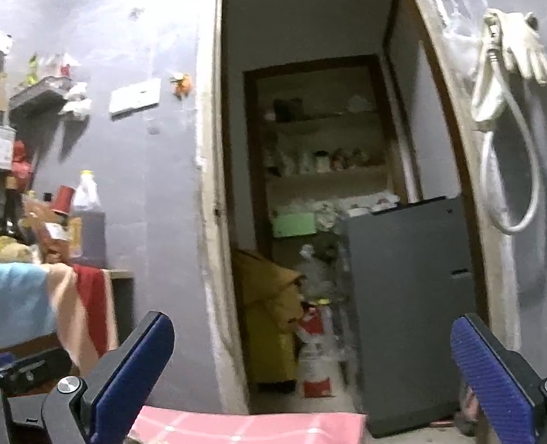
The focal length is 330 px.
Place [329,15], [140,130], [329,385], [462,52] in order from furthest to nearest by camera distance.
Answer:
[329,15], [329,385], [140,130], [462,52]

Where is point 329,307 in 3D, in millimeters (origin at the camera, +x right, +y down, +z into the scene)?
(290, 447, 1687)

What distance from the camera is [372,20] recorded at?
172.3 cm

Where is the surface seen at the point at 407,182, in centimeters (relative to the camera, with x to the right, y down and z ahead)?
(80.7, -23.8, 189.3)

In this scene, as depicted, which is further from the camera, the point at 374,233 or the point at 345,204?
the point at 345,204

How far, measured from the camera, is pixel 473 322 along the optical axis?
95 mm

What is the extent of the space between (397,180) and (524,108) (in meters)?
1.315

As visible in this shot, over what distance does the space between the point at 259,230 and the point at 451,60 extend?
58.88 inches

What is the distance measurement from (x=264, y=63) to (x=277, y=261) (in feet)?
4.543

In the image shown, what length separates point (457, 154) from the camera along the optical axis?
841 mm

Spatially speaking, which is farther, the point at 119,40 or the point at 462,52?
the point at 119,40

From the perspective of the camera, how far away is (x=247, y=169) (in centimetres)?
211.5

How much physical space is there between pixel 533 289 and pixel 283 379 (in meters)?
1.344

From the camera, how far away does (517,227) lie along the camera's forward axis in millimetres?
597

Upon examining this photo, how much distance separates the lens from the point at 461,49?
0.675 meters

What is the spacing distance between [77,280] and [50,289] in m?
0.085

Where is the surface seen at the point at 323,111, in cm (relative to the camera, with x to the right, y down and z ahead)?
(33.0, -75.4, 215.3)

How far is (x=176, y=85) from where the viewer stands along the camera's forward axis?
33.86 inches

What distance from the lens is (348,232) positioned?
1101 mm

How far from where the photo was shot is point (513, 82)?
2.091 feet

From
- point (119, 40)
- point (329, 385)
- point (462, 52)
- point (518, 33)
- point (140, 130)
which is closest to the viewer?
point (518, 33)

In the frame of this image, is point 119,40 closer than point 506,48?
No

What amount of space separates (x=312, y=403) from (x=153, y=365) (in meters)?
1.625
